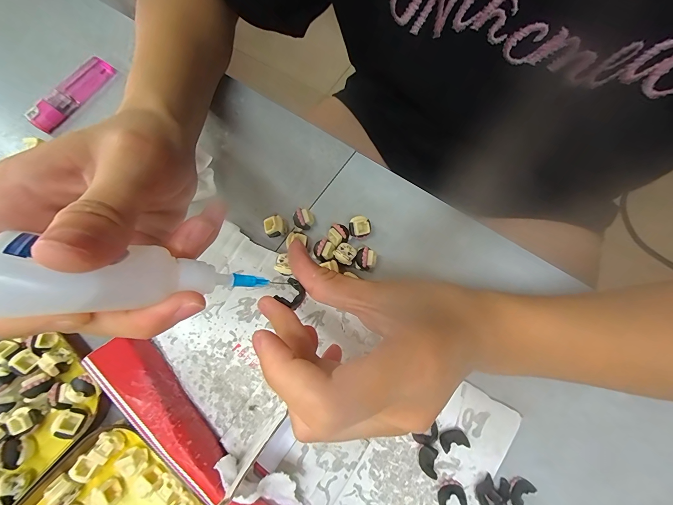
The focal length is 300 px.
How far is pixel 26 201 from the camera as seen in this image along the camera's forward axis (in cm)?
10.8

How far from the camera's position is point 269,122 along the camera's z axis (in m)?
0.262

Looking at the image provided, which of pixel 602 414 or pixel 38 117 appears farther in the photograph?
pixel 38 117

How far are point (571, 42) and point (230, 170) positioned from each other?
0.824 ft

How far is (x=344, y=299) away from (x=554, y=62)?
0.218 m

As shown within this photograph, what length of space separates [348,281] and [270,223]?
3.69 inches

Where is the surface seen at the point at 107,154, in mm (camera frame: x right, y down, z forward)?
(-84, -36, 112)

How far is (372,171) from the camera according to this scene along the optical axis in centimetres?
25.0

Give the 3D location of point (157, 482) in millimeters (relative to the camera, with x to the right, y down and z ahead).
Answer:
(-104, 133, 176)

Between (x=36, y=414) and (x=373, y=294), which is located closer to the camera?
(x=373, y=294)

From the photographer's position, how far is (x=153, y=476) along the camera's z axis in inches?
7.08

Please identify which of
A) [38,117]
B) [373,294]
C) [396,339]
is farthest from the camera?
[38,117]

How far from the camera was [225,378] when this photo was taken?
0.661 ft

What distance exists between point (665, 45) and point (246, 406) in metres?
0.331

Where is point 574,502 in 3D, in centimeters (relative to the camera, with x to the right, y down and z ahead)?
(13.8, 14.5, 17.7)

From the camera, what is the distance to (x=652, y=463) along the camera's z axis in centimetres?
18.5

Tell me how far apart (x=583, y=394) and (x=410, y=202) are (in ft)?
0.557

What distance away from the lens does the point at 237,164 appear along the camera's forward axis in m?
0.249

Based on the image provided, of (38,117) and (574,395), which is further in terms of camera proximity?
(38,117)

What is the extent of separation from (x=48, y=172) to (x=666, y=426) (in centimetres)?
35.0

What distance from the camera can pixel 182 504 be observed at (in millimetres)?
172

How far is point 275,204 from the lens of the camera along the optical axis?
0.789 ft

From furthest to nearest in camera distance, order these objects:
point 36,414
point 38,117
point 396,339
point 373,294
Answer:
point 38,117, point 36,414, point 373,294, point 396,339
